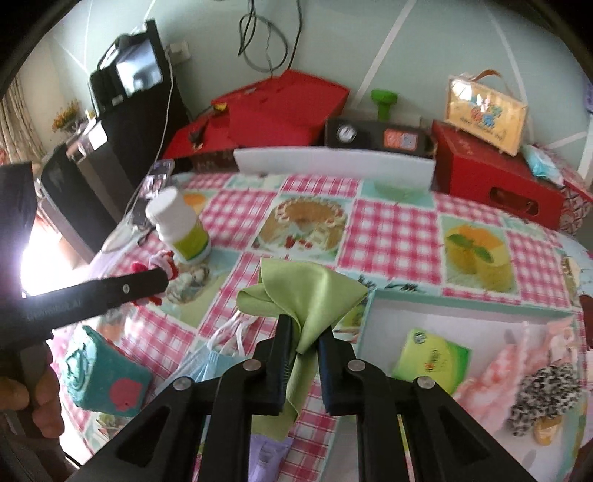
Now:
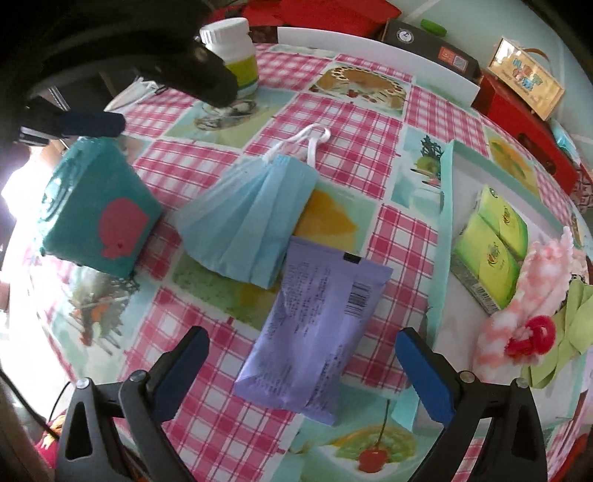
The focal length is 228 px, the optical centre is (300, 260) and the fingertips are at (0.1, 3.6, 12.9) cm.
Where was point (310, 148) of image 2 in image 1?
[238, 338]
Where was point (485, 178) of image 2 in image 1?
[415, 317]
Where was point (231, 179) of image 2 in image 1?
[187, 366]
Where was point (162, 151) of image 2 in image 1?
[145, 320]
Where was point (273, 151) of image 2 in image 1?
[215, 337]
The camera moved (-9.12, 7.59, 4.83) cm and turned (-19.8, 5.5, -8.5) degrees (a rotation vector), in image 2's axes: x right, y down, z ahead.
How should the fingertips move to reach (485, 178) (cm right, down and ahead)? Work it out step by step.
In image 1: (415, 317)
Lens distortion: too large to triangulate
Depth: about 16.4 cm
Right of the camera: about 19.0 cm
Down from the camera: about -8.4 cm
Offset = (right, down, depth) - fingertips = (19.0, -8.4, 16.4) - (0.1, 3.6, 12.9) = (18.9, -12.0, 3.5) cm
If I closed now, would that point be between the fingertips? no
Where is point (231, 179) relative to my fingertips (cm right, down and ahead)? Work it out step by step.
In image 1: (187, 366)
Lens distortion: too large to triangulate
Depth: about 14.8 cm
Right of the camera: about -4.9 cm
Down from the camera: about -5.7 cm
Offset = (right, down, depth) - fingertips = (-4.9, -5.7, 14.8) - (0.1, 3.6, 12.9) = (-5.0, -9.3, 1.9) cm
If I closed now, would that point be between the fingertips? no
